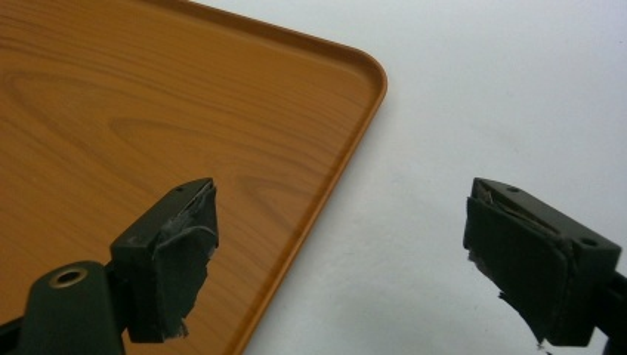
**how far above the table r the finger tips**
6 centimeters

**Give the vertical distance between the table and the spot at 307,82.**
0 centimeters

